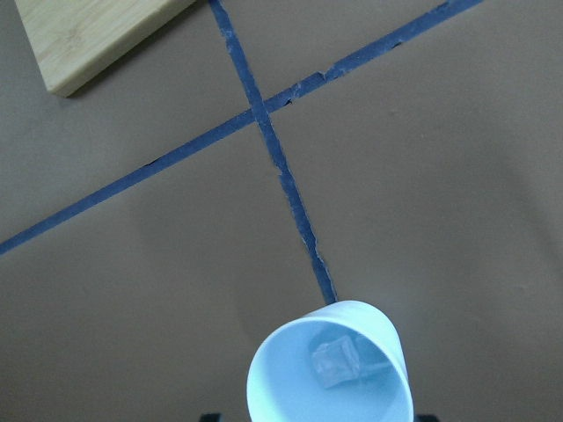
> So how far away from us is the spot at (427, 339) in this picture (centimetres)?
24.8 cm
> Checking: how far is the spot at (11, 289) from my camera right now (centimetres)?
36.8 cm
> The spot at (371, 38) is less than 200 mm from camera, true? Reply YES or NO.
NO
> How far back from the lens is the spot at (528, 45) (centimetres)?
22.8 cm
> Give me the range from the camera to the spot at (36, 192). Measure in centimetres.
35.6 cm
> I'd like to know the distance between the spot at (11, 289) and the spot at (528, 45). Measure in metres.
0.441 m
